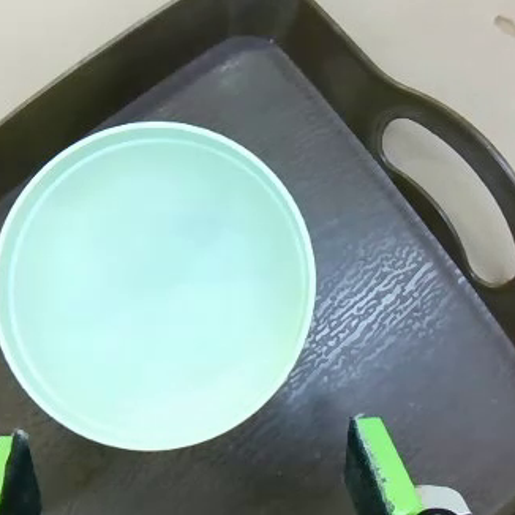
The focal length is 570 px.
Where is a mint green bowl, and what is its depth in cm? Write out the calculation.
Pixel: (155, 261)
Edge pixels: (153, 124), (153, 449)
Size in pixels = 449 - 124 = 325 px
True size: about 11.3 cm
Distance = focal length * true size / size in pixels = 570 * 11.3 / 325 = 19.8 cm
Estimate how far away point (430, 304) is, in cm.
23.8
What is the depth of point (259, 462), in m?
0.234
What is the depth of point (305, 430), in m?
0.234
